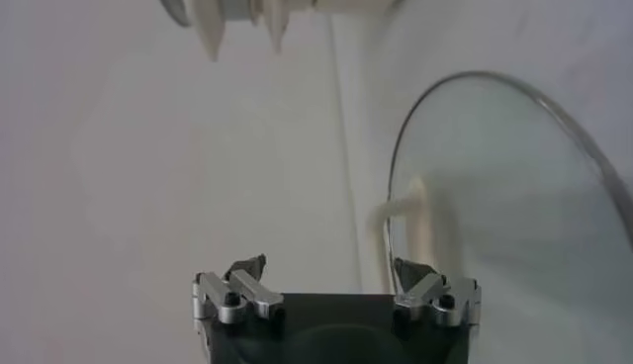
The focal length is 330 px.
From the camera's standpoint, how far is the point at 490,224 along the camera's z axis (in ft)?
0.721

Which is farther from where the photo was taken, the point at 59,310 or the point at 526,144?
the point at 59,310

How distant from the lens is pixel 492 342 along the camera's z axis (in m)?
0.230

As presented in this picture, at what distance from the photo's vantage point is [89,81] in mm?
582

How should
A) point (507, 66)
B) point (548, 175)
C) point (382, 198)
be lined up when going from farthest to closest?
1. point (382, 198)
2. point (507, 66)
3. point (548, 175)

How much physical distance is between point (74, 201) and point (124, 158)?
0.355 ft

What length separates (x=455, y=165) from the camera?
25.3cm

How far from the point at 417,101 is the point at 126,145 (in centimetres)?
51.4

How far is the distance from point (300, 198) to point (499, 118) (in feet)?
1.385

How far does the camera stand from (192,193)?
57.4 cm

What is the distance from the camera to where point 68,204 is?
554 mm

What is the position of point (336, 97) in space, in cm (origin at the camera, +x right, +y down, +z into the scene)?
(3.3, -16.6, 61.8)

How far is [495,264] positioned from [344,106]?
1.384 feet

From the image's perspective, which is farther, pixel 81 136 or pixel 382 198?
pixel 81 136

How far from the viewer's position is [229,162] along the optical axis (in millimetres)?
587

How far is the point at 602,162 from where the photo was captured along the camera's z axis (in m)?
0.143

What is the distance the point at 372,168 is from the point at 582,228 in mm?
302

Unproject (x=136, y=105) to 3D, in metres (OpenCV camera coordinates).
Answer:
(-0.331, -0.144, 0.584)

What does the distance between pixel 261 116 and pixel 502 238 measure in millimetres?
483

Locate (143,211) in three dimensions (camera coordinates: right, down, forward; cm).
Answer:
(-30.6, 4.5, 56.3)

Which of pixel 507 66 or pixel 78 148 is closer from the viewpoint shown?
pixel 507 66

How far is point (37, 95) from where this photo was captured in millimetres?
572

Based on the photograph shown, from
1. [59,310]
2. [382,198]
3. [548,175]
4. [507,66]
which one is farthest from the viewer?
[59,310]
